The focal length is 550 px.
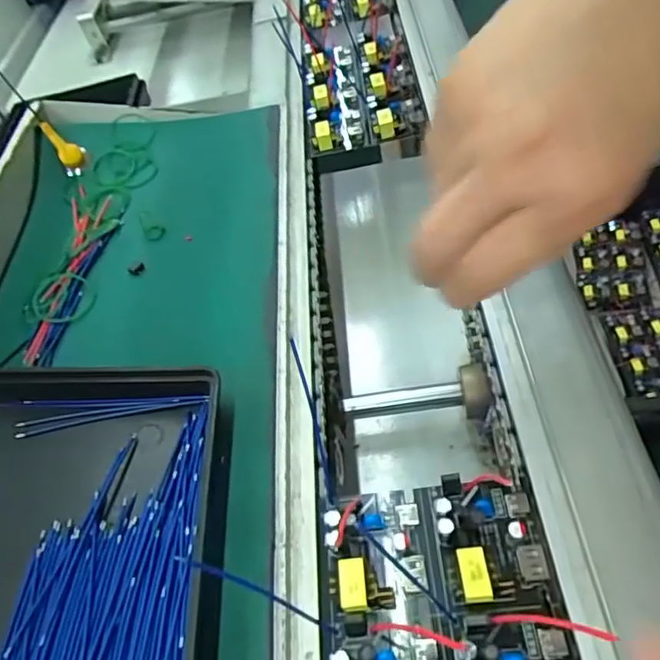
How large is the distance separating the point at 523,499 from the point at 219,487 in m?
0.132

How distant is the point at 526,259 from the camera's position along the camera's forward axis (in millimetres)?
174

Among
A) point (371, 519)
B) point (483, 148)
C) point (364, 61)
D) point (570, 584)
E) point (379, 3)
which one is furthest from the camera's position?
point (379, 3)

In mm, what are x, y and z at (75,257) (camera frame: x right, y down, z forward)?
(-166, -47, 361)

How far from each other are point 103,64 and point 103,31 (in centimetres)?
4.9

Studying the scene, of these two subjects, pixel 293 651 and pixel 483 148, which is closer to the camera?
pixel 483 148

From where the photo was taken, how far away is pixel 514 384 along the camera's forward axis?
0.267 metres

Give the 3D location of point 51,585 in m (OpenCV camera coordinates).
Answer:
(-0.110, 0.100, 0.218)

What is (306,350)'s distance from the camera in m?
0.304

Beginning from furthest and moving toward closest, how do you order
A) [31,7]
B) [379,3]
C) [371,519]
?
[31,7] → [379,3] → [371,519]

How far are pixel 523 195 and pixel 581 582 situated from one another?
15.1 centimetres

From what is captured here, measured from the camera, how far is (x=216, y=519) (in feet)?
0.780

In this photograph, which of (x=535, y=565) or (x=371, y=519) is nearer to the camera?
(x=535, y=565)

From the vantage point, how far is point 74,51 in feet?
2.607

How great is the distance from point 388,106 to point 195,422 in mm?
278

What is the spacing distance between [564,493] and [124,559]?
184 mm

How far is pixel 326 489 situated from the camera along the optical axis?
0.260 metres

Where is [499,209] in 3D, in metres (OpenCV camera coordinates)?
(0.051, -0.036, 0.168)

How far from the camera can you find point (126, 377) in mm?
263

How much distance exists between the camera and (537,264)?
17.5 centimetres

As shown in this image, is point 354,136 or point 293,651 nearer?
point 293,651

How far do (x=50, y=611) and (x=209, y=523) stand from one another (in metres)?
0.066

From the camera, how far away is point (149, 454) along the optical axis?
25.8 centimetres
